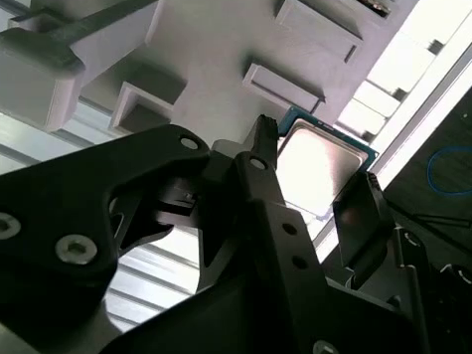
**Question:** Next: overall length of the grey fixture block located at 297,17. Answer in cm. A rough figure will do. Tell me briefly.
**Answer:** 6 centimeters, roughly.

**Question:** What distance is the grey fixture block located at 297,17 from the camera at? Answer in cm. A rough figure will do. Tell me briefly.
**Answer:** Looks like 25 centimeters.

